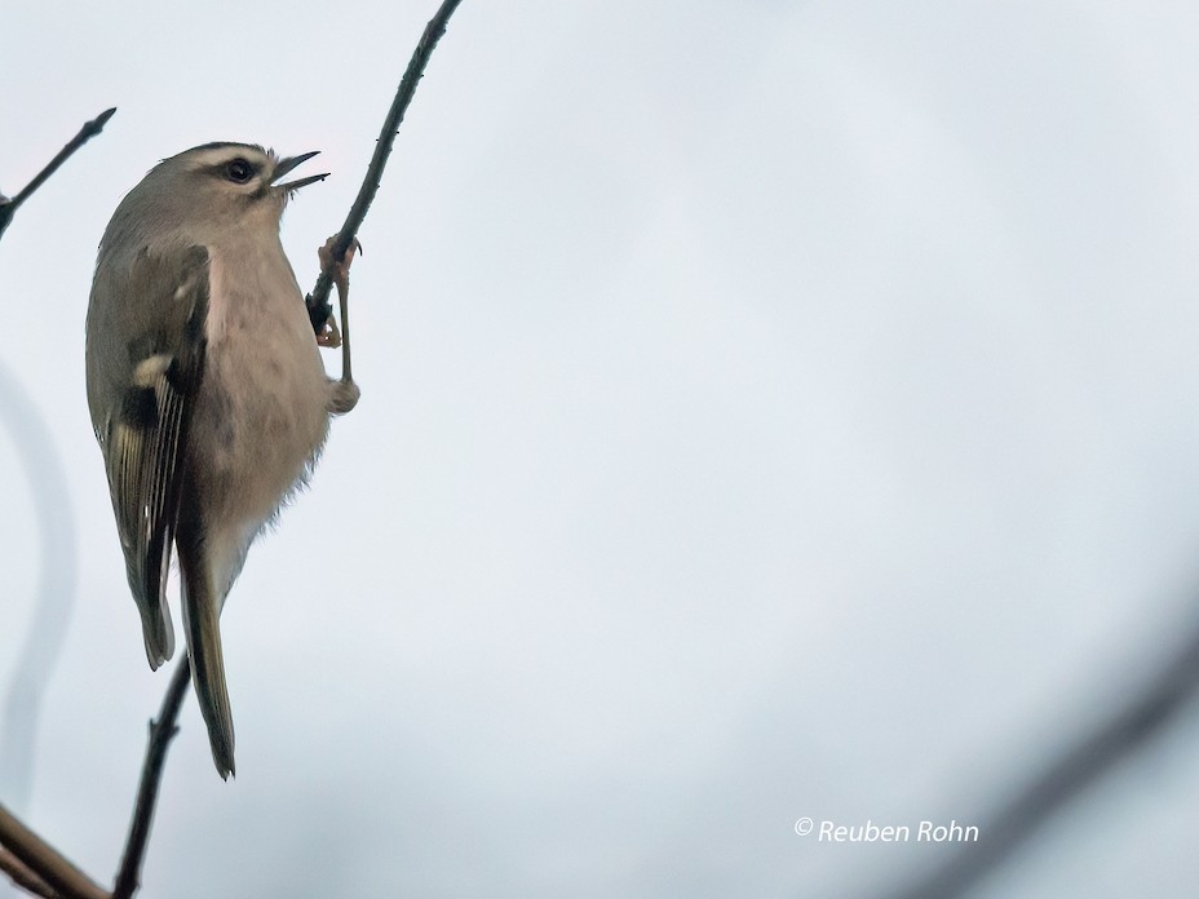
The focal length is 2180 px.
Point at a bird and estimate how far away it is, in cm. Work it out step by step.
Position in the image: (206, 388)
Opposite edges: (215, 142), (220, 774)
Size in pixels = sqrt((220 - 215)**2 + (774 - 142)**2) = 632 px
True size ~ 8.7 cm
Depth = focal length * true size / size in pixels = 2180 * 8.7 / 632 = 30.0 cm
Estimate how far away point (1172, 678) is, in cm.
18.9
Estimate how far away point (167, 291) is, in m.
0.305
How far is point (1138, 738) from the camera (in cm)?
18.5
